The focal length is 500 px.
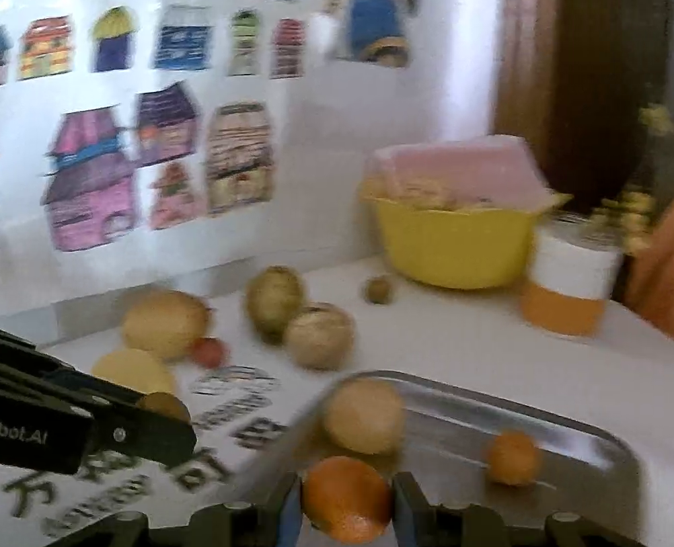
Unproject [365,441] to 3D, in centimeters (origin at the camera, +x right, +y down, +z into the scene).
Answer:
(1.6, 9.2, 26.4)

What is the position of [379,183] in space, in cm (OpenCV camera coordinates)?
(4.8, -10.5, 57.5)

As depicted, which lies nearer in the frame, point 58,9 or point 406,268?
point 58,9

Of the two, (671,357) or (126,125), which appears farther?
(671,357)

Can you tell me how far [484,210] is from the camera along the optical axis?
0.441 meters

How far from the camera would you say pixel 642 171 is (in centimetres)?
64.8

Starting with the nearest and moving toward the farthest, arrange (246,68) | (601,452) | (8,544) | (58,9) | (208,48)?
(8,544)
(601,452)
(58,9)
(208,48)
(246,68)

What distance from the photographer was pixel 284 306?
0.389m

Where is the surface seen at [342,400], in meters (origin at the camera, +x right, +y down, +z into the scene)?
(0.003, 0.071, 0.277)

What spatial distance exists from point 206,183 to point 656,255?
0.639 m

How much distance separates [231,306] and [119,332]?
0.107 m

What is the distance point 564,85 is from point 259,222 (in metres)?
0.413

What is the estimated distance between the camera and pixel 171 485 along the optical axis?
0.241 metres

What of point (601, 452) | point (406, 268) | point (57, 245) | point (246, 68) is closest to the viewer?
point (601, 452)

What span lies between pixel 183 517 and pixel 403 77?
52.4 cm

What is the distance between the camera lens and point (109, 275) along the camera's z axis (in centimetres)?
38.5

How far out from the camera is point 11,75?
289mm

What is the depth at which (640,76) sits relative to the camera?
2.022 ft

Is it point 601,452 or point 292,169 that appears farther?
point 292,169

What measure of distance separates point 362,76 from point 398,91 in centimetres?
6.2

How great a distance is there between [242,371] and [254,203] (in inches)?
7.21

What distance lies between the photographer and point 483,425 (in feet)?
0.983

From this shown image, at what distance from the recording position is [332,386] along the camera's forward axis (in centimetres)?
32.3
